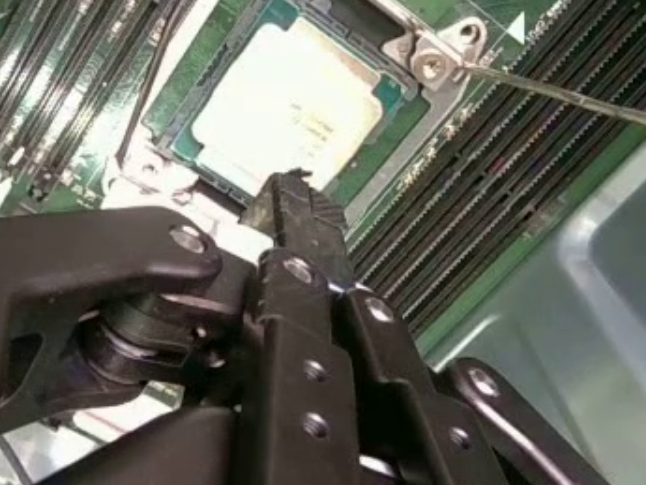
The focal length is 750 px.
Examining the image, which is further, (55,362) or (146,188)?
(146,188)

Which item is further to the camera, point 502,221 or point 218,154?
point 502,221

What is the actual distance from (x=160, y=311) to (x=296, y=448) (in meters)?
0.038

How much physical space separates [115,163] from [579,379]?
5.57 inches

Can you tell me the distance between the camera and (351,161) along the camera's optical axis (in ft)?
0.726

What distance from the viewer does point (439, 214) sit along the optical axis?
229mm

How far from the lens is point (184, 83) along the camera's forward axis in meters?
0.205

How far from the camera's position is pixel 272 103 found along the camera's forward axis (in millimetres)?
204

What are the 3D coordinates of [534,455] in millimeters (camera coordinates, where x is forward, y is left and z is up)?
(113, -31, -32)

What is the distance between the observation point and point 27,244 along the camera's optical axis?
0.300 feet

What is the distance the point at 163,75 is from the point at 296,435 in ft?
0.479

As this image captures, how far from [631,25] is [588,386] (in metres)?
0.096

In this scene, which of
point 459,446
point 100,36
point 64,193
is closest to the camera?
point 459,446

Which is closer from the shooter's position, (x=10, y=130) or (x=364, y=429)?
(x=364, y=429)

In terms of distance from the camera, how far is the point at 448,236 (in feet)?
0.770

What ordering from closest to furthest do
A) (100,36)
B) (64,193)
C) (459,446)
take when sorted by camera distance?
(459,446) → (100,36) → (64,193)

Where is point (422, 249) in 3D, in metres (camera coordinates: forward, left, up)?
(0.236, -0.030, -0.002)

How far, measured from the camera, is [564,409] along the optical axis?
199mm

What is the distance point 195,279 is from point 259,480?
0.044 meters

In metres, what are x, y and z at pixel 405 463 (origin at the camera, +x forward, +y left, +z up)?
(0.097, -0.010, -0.029)

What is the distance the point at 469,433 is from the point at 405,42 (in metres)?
0.131

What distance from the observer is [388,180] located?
0.226 metres

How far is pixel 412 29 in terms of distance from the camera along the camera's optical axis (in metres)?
0.201
